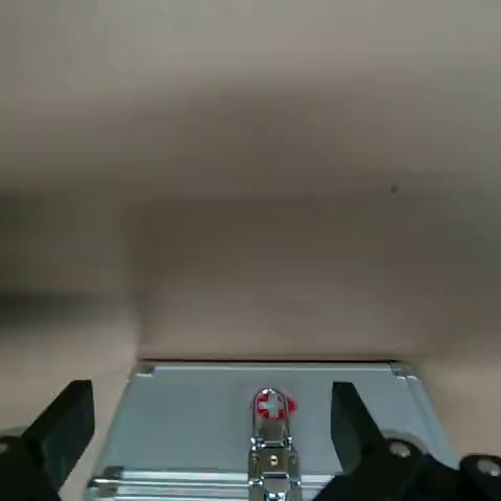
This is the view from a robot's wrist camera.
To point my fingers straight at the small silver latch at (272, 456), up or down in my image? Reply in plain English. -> In the picture, down.
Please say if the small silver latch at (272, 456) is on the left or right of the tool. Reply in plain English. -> Right, I think.
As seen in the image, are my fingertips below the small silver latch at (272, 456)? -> No.
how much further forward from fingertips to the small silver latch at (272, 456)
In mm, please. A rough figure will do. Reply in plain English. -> About 100 mm.
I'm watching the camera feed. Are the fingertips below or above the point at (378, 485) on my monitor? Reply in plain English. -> The fingertips appear above the point at (378, 485) in the shot.
